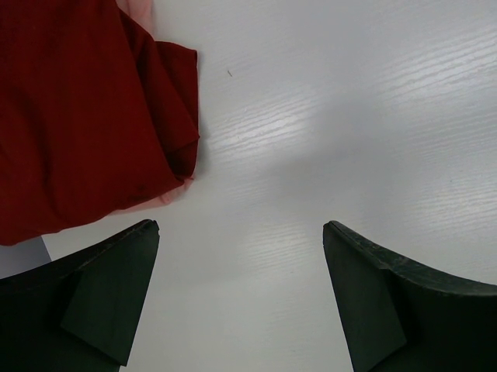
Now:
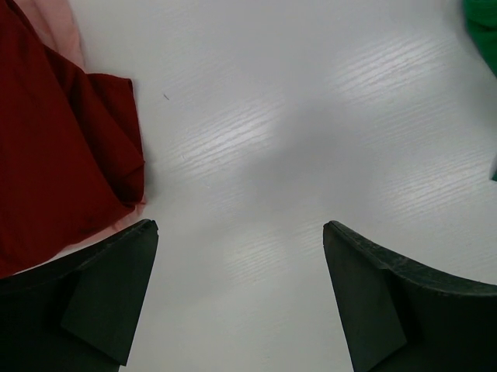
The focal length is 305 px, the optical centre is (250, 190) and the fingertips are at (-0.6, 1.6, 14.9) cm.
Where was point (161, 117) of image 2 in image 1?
[222, 93]
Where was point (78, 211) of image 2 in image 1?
[131, 177]
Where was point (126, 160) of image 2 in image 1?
[183, 132]
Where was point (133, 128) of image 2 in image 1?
[192, 101]
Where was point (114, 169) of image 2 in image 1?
[170, 140]
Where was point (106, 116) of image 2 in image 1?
[169, 86]
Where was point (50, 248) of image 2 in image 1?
[100, 210]
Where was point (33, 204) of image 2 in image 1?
[89, 165]
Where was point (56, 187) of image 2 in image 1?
[113, 151]
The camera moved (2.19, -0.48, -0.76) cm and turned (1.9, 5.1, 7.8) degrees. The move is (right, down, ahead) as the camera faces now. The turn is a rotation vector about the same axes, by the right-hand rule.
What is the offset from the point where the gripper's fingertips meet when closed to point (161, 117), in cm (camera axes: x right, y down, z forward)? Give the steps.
Match in image 1: (222, 93)
Lens distortion: small
With the camera's turn undone = (222, 93) rotated by (-1.9, -5.1, -7.8) degrees = (182, 109)
Disparity in x = 182 - 161 = 21 px
Pixels from centre = 182 - 250 = -68 px
Depth = (focal length * move right - pixels from centre * move ahead) / disparity = (305 * 2.19 - (-68) * (-0.76)) / 21 = (667.95 - 51.68) / 21 = 616.27 / 21 = 29.3 cm
Right of the camera = (x - centre x) * depth / focal length = (161 - 250) * 29.3 / 305 = -8.5 cm
Down from the camera = (y - centre y) * depth / focal length = (117 - 190) * 29.3 / 305 = -7.0 cm
From the fingertips = (right, down, depth) - fingertips = (-8.5, -7.0, 29.3) - (-0.6, 1.6, 14.9) = (-7.9, -8.6, 14.4) cm
Between the fingers? no
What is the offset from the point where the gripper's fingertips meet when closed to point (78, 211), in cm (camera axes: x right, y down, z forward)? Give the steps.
Match in image 1: (131, 177)
Lens distortion: small
With the camera's turn undone = (131, 177) rotated by (-1.9, -5.1, -7.8) degrees = (99, 206)
Disparity in x = 99 - 78 = 21 px
Pixels from centre = 99 - 250 = -151 px
Depth = (focal length * move right - pixels from centre * move ahead) / disparity = (305 * 2.19 - (-151) * (-0.76)) / 21 = (667.95 - 114.76) / 21 = 553.19 / 21 = 26.3 cm
Right of the camera ~ -15.0 cm
Down from the camera ~ 1.8 cm
From the fingertips = (right, down, depth) - fingertips = (-15.0, 1.8, 26.3) - (-0.6, 1.6, 14.9) = (-14.4, 0.2, 11.4) cm
Between the fingers? no
